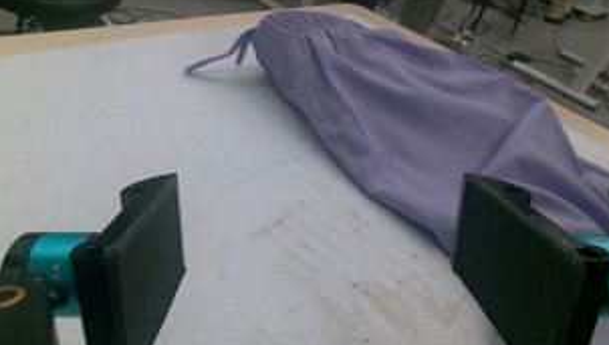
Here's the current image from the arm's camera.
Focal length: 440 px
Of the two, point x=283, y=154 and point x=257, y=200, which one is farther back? point x=283, y=154
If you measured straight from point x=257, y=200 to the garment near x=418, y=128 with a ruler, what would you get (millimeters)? 142 millimetres
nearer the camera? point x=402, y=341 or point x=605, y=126 point x=402, y=341
